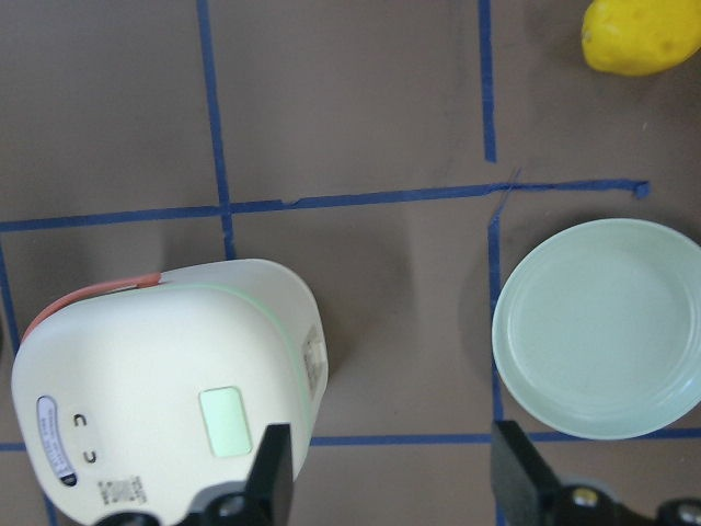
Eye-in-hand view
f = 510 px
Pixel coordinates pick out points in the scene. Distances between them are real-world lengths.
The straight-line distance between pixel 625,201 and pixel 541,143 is 8.8 cm.
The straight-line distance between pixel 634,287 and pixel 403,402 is 23.1 cm.
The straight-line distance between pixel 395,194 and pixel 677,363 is 29.0 cm.
